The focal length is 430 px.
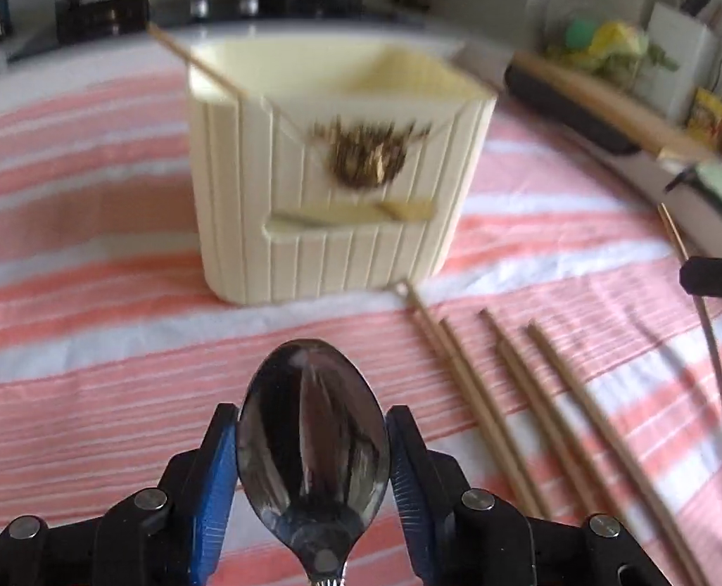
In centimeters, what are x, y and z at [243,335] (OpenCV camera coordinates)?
(-6.4, 2.3, 23.0)

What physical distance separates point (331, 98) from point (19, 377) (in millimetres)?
216

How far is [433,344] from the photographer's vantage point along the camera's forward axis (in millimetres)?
250

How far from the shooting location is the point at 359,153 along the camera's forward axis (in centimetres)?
19.6

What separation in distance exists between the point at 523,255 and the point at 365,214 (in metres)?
0.160

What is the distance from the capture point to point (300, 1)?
2.353 ft

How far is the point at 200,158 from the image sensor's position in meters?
0.185

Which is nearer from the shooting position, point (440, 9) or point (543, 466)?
point (543, 466)

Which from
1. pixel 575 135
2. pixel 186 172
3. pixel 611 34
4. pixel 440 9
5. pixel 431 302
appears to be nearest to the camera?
pixel 431 302

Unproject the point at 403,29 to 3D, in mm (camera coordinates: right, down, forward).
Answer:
(90, -479, 689)

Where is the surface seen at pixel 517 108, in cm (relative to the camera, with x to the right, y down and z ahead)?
(24.8, -28.4, 60.2)

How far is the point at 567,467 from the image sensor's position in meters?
0.201

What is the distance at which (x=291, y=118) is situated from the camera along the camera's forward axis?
174mm

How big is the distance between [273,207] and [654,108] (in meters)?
0.955

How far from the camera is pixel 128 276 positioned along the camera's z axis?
0.800 ft

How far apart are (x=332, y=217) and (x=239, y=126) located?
70 mm

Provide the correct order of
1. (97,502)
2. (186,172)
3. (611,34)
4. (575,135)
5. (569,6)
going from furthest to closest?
(569,6)
(611,34)
(575,135)
(186,172)
(97,502)

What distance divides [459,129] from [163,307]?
0.623 ft

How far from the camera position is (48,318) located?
0.210 metres

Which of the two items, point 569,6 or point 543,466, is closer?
point 543,466

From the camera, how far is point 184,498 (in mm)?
72

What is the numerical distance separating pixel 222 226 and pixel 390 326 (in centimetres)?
11.0

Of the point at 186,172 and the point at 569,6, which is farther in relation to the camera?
the point at 569,6
